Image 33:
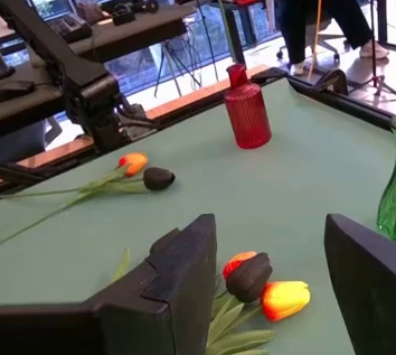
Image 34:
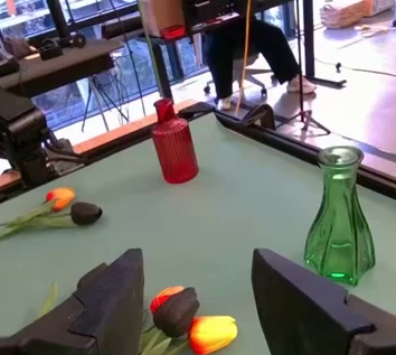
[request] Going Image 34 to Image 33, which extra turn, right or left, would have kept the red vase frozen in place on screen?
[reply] right
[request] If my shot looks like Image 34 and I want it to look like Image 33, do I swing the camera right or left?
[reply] left
